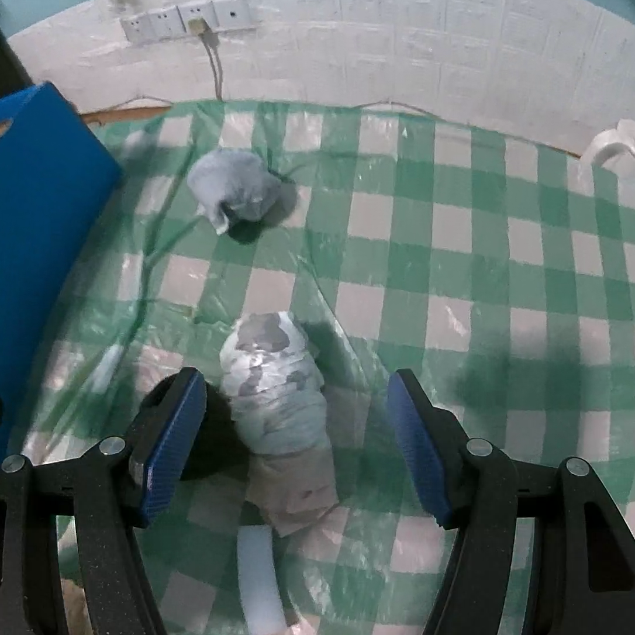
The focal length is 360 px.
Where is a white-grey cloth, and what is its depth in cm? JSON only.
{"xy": [231, 185], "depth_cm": 21.3}
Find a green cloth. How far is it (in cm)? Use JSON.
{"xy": [553, 300], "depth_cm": 20.8}
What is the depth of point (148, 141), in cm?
28.5
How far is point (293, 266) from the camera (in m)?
0.240
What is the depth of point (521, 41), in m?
0.457
